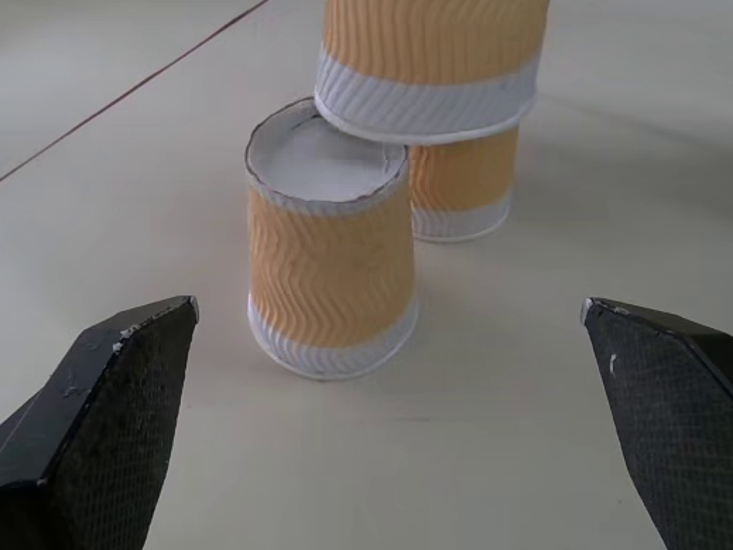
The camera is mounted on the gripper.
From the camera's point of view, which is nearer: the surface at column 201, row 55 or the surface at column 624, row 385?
surface at column 624, row 385
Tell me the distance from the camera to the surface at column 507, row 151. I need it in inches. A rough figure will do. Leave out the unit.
10
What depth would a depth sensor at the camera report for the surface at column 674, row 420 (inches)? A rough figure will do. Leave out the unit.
3
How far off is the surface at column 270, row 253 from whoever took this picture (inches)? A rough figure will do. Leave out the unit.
7
